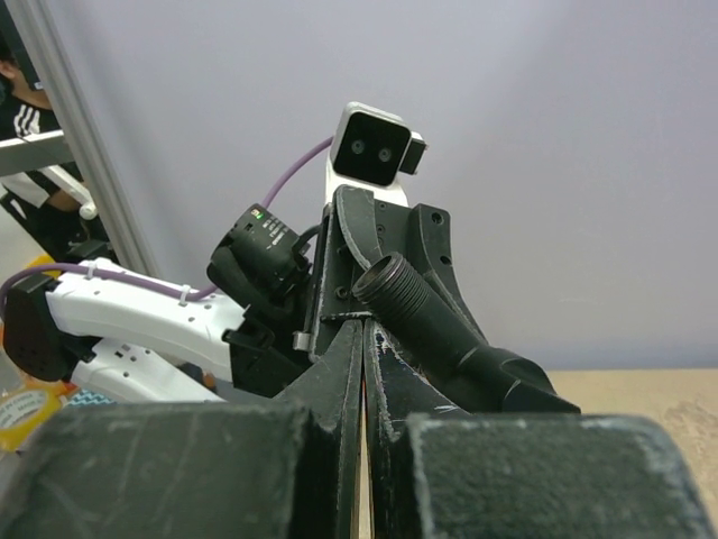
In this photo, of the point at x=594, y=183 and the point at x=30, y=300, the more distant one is the point at x=594, y=183.
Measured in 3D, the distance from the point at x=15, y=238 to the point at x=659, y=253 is 289.0 cm.
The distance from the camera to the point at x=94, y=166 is 61.5 cm.
